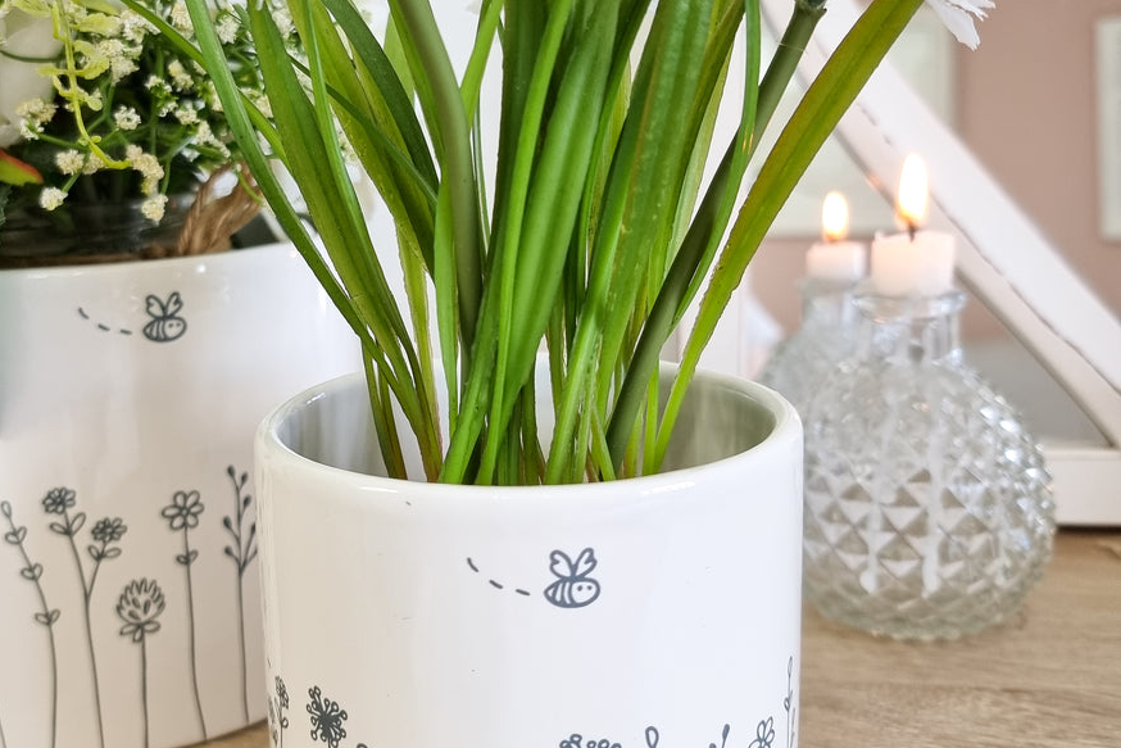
The green flower stem at (708, 221) is at a depth of 14.6 inches.
Seen from the camera, of the spot at pixel (445, 549) and the spot at pixel (104, 746) the further one is the spot at pixel (104, 746).
The estimated distance from the spot at pixel (151, 485) to the green flower stem at (708, 221) is 7.9 inches.
The distance from the planter rim at (525, 490) to the large white planter at (534, 740) is 2.0 inches.
From the lens, the planter rim at (525, 490) is about 13.3 inches away.
distance from the spot at pixel (104, 746) to the spot at pixel (445, 549) is roughly 8.2 inches
The z-distance from the camera to the large white planter at (534, 740) is 13.4 inches.
In this image, the depth of the spot at pixel (151, 485) is roughly 19.2 inches.
